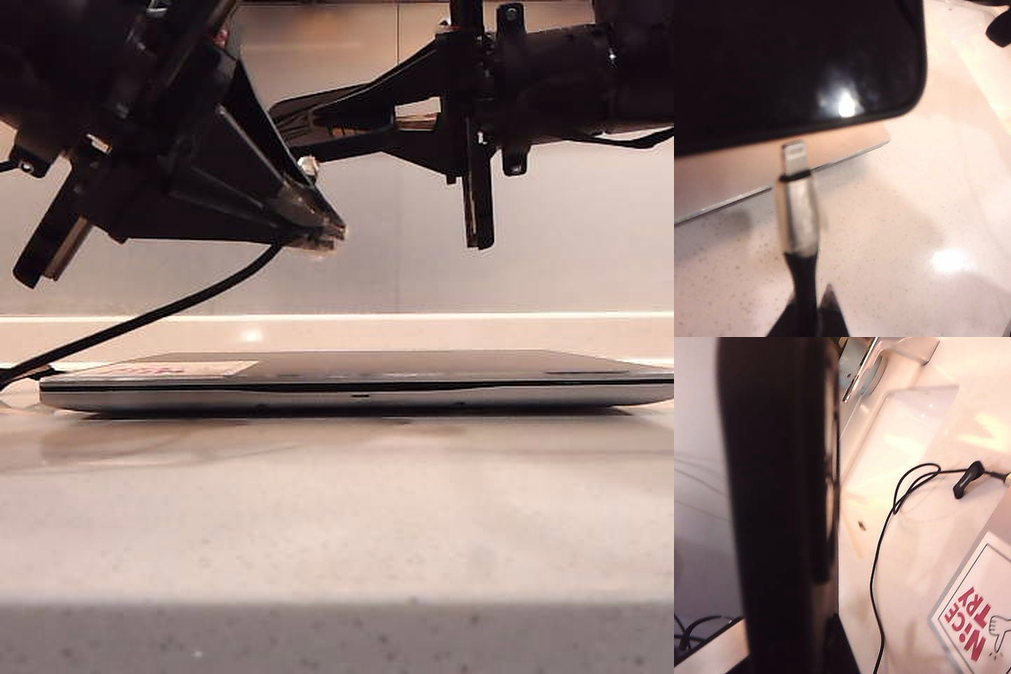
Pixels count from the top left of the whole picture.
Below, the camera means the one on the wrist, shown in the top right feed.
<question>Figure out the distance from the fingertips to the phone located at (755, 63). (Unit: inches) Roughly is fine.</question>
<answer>3</answer>
